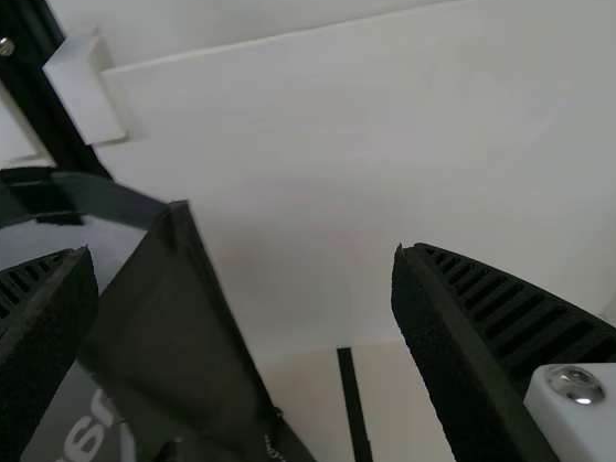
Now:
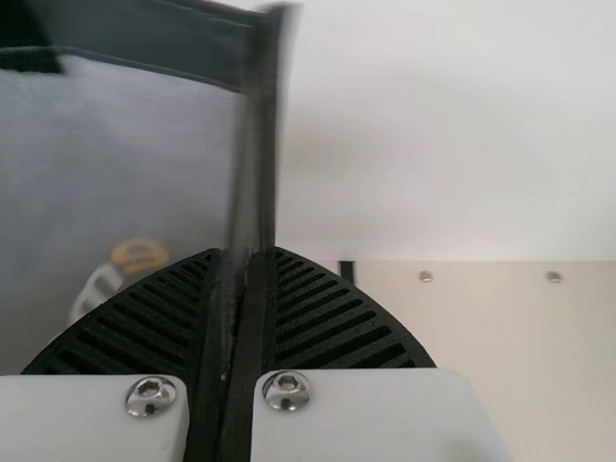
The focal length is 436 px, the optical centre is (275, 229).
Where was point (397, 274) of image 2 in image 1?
[392, 354]
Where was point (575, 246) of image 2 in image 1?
hidden
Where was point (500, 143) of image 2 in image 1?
[446, 231]
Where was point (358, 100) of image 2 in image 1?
[320, 214]
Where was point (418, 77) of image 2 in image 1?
[363, 191]
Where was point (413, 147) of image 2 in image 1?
[375, 243]
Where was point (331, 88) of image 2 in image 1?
[297, 208]
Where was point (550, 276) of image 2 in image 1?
hidden
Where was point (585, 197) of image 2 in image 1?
[536, 265]
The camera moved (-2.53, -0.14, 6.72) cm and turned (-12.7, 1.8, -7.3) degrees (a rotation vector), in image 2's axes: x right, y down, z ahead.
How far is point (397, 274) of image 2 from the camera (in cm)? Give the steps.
Same point in image 1: (392, 354)
Lens distortion: small
Corrected for the turn = (392, 354) rotated by (12.7, -1.8, 7.3) degrees = (363, 266)
Disparity in x = 363 − 397 = -34 px
Pixels from centre = 363 − 275 = 88 px
Depth = (focal length × move right − pixels from centre × move ahead) ÷ disparity = (436 × (-2.53) − 88 × 6.72) ÷ (-34) = (-1103.08 − 591.36) ÷ (-34) = -1694.44 ÷ (-34) = 49.8 cm
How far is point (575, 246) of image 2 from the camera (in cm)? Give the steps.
Same point in image 1: hidden, so can't triangulate
Estimated depth ≈ 46.2 cm
